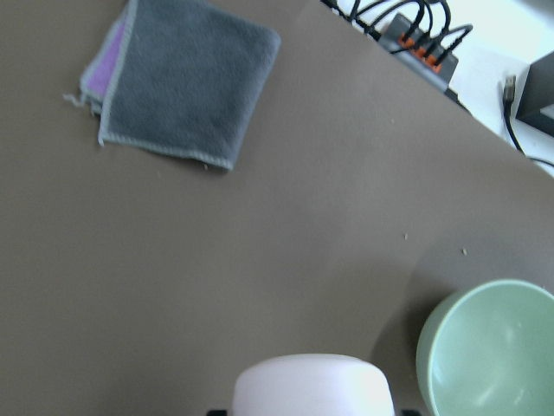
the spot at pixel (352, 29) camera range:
35.8 centimeters
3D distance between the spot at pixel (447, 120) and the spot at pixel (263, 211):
19.0 centimeters
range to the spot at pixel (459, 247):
35.7 centimeters
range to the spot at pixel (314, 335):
32.8 centimeters
